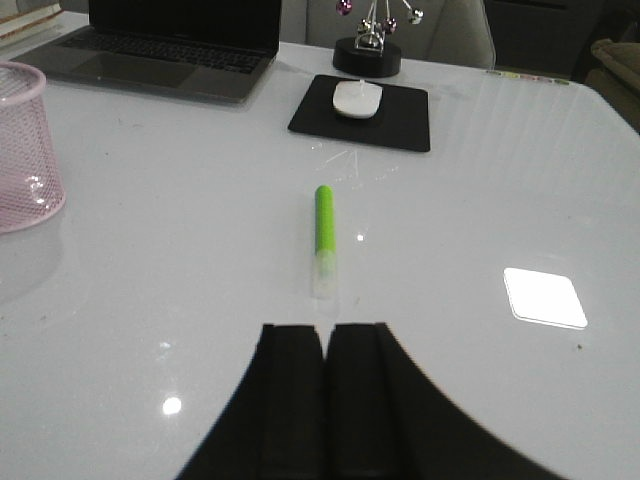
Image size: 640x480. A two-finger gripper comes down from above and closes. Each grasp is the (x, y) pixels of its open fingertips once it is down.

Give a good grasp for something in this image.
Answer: [[303, 228], [346, 231]]

